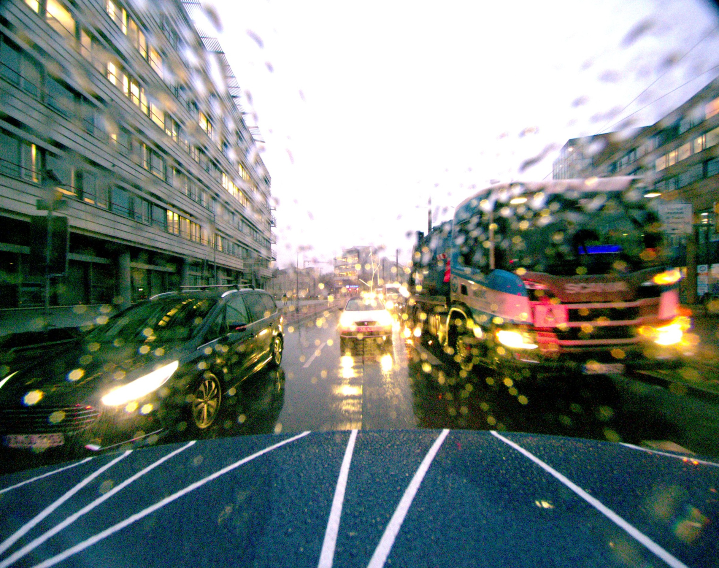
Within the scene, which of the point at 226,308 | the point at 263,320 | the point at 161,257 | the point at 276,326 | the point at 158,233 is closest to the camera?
the point at 226,308

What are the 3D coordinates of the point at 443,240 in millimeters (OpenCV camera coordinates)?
(2055, -1068, 6722)

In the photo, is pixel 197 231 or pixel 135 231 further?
pixel 197 231

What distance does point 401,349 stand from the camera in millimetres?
7827

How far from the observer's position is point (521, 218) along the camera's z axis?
3.64 m

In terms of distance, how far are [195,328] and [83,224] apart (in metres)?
11.5

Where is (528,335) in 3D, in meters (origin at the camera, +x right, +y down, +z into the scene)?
(2.15, 0.66, 3.45)

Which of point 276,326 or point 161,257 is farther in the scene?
point 161,257

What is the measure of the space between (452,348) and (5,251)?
15.9 meters

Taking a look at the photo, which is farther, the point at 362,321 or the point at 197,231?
the point at 197,231

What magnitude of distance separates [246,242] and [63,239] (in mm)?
25346

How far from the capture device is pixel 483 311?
3979 millimetres

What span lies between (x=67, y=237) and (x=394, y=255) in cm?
4657

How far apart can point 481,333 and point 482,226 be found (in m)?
1.55

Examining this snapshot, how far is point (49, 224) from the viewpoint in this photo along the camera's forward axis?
28.4ft

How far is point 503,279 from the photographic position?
11.6ft

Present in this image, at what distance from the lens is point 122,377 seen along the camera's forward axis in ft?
8.37

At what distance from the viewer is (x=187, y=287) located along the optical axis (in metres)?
20.8

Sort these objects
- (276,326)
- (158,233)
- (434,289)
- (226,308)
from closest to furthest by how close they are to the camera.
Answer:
(226,308) < (276,326) < (434,289) < (158,233)

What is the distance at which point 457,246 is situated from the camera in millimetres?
4984

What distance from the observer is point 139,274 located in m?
17.2

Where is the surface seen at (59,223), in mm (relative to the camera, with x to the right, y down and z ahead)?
(-9736, -1938, 8696)

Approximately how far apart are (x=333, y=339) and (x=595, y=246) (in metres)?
7.58
